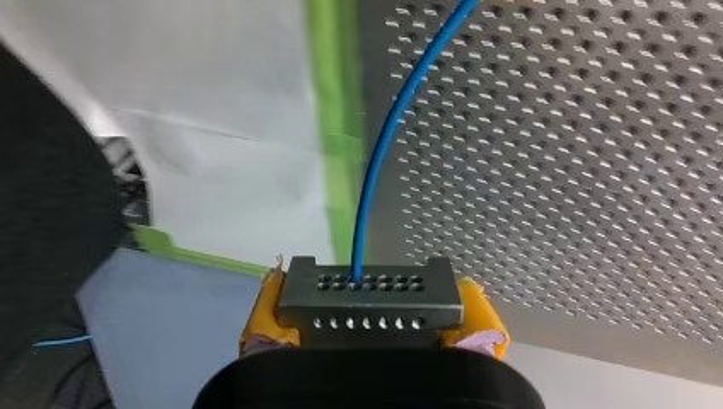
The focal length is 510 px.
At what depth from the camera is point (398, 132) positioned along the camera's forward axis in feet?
1.44

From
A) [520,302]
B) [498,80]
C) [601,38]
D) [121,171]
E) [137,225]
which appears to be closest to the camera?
[601,38]

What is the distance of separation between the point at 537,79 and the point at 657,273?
213 millimetres

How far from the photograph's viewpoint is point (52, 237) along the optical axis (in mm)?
570

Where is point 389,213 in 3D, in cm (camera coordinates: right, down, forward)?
(2.6, -0.5, 50.7)

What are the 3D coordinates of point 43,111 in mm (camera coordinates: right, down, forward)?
(-346, -116, 556)

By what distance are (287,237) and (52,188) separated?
0.26 m

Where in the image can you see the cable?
[384, 154]

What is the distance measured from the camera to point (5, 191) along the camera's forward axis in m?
0.52

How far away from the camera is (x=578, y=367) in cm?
56.5

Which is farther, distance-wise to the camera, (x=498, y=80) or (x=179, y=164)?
(x=179, y=164)

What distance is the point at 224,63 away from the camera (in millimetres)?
461

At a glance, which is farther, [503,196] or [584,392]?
[584,392]

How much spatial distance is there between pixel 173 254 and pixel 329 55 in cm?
42.4

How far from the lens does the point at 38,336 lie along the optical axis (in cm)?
61.4

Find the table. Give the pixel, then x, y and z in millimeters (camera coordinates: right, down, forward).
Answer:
(582, 171), at (172, -38, 406)

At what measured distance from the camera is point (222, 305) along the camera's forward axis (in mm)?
742

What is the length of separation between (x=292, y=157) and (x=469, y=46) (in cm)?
21.0

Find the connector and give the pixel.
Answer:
(370, 299)

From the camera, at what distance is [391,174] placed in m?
0.47
